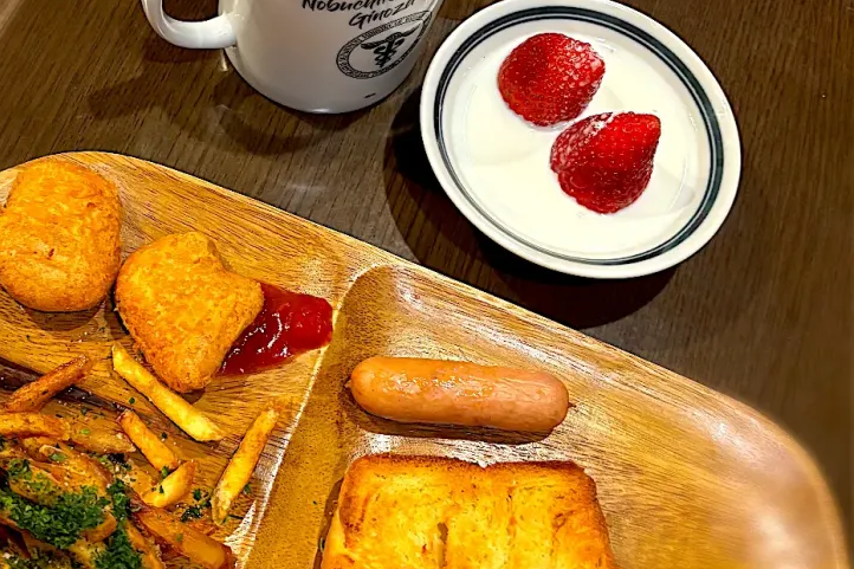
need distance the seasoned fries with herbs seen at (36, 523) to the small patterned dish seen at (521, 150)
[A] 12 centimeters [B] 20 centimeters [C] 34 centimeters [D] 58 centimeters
B
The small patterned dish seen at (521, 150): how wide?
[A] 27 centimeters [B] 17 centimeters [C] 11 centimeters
C
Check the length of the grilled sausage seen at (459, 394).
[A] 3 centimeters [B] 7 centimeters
B
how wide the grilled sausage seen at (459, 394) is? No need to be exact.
2 centimeters.
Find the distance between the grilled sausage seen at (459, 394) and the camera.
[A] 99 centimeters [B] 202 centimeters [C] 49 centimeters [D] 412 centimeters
C
